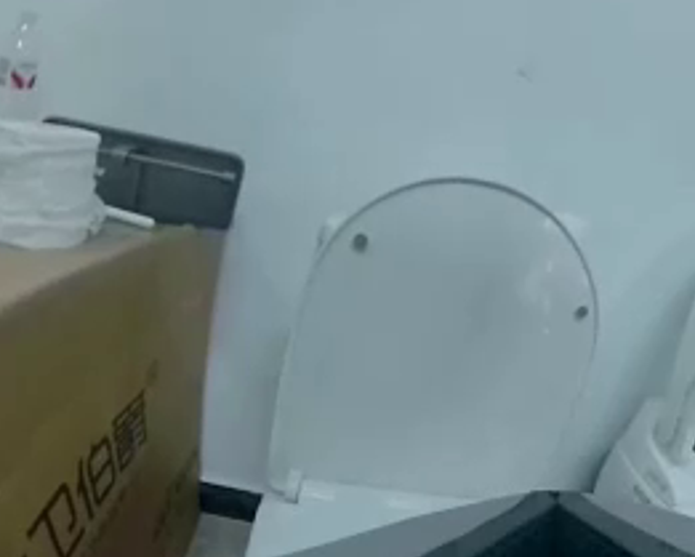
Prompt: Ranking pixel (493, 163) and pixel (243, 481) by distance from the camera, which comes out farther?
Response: Pixel (243, 481).

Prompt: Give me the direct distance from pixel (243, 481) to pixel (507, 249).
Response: 78.5 cm.

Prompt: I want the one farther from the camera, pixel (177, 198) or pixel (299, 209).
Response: Pixel (299, 209).

